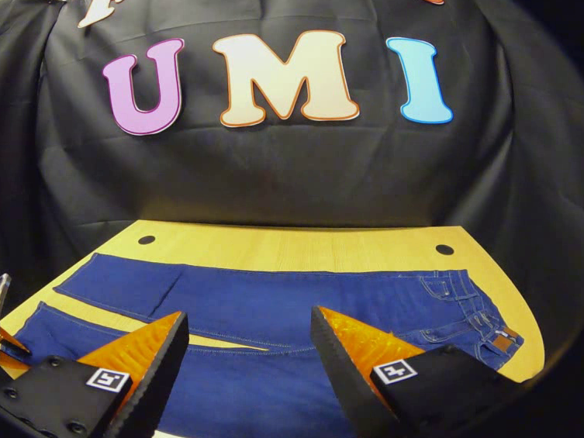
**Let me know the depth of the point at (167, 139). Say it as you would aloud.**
twenty-three inches

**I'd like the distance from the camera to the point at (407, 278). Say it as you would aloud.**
nineteen inches

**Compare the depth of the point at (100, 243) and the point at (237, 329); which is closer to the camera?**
the point at (237, 329)

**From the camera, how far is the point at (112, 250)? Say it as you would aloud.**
twenty-two inches

